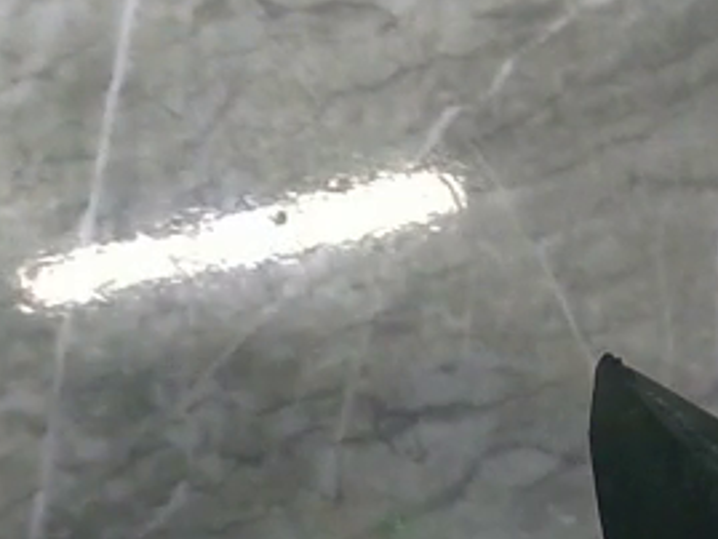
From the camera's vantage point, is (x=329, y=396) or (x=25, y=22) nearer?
(x=329, y=396)

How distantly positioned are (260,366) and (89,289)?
49 millimetres

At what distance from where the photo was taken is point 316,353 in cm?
23.3

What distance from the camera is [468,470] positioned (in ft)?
0.728

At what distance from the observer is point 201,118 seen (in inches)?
9.55

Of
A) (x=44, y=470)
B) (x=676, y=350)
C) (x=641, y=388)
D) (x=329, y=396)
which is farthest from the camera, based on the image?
(x=44, y=470)

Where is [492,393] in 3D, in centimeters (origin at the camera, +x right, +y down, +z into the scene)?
(2.8, 2.6, 22.0)

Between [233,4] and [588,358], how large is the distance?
11.2cm

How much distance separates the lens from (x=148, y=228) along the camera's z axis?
247 millimetres

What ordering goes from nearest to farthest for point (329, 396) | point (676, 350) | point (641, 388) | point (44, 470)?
point (641, 388) → point (676, 350) → point (329, 396) → point (44, 470)

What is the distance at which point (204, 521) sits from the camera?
0.795 feet

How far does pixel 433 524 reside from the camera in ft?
0.736

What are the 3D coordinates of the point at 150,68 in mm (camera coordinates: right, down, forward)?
(-50, -48, 247)

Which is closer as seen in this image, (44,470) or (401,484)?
(401,484)

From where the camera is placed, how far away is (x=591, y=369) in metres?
0.214

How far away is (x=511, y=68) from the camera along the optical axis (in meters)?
0.219

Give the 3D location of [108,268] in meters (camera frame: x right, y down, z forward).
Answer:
(-0.061, 0.000, 0.251)

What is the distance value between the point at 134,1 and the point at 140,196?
4.7 cm

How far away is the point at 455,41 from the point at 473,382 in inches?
2.84

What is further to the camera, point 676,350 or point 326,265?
point 326,265

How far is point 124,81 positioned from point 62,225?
0.038 meters

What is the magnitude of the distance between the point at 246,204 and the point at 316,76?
33 mm

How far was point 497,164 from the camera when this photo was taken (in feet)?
0.721
